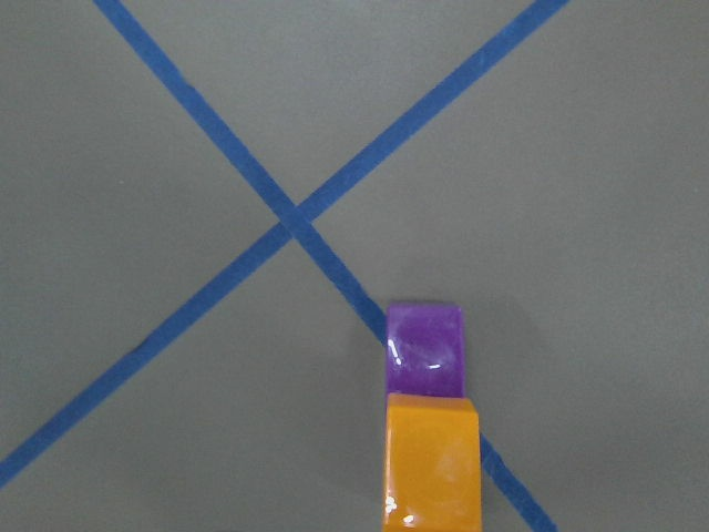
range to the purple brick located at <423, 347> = 0.204m
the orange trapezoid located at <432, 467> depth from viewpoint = 0.167m
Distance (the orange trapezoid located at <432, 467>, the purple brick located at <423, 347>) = 0.049m
